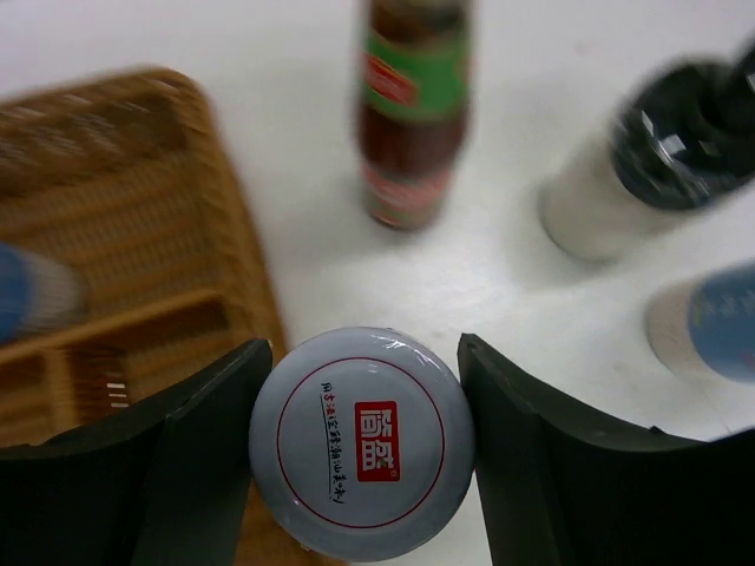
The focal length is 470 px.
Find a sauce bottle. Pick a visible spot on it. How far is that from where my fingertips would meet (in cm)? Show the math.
Where the fingertips would meet: pixel (363, 347), depth ≈ 14.9 cm
Sauce bottle: pixel (415, 65), depth ≈ 13.8 cm
Forward = object depth − fingertip depth = 13.8 − 14.9 = -1.1 cm
Right of the fingertips ≈ 1.6 cm
Down from the fingertips ≈ -8.6 cm
Total distance = √(forward² + right² + down²) = √((-1.1)² + 1.6² + (-8.6)²) = 8.8 cm
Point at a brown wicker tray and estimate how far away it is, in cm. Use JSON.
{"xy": [119, 188], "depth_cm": 28.5}
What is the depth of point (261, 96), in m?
0.304
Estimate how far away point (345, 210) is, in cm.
29.0
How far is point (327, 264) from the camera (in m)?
0.285
